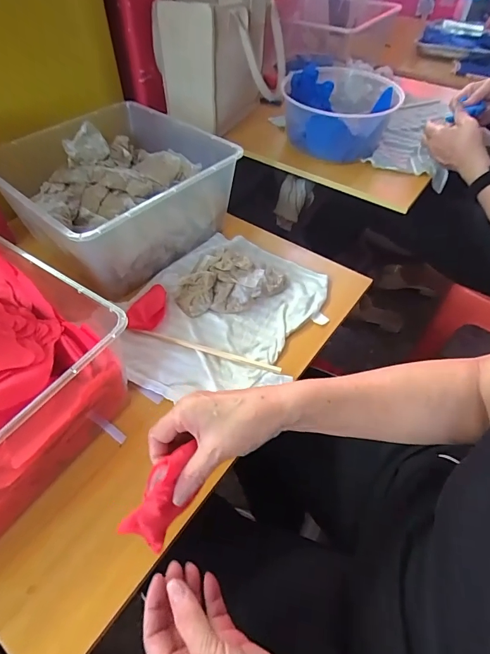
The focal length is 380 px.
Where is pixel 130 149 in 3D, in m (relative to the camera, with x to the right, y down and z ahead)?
(-0.215, -0.335, 0.707)

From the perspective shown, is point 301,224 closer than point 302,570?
No

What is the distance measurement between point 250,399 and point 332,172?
55.5 centimetres

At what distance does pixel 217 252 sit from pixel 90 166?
0.950 feet

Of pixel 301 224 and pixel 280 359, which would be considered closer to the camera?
pixel 280 359

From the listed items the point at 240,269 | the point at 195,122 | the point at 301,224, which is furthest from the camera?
the point at 301,224

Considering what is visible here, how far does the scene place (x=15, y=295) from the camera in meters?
0.47

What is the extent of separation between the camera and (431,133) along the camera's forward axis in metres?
0.69

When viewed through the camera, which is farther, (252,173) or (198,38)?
(252,173)

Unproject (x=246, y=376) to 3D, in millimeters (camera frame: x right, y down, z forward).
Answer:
(2, 62, 484)

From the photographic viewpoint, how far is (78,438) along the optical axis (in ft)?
1.36

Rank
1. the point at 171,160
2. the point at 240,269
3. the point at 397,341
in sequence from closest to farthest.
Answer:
the point at 240,269, the point at 171,160, the point at 397,341

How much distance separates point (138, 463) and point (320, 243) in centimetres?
85.0

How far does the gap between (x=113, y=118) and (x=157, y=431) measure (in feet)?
2.05

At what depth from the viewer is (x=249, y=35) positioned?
71.2 cm

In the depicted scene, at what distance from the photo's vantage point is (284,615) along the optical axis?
1.246 feet

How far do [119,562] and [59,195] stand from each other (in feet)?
1.72

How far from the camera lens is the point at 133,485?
1.365 feet

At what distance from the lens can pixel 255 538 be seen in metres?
0.44

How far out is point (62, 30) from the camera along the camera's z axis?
26.66 inches

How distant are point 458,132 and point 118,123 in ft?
2.00

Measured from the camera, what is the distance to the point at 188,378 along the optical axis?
48.3 centimetres

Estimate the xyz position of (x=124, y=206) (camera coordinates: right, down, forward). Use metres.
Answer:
(-0.190, -0.190, 0.593)
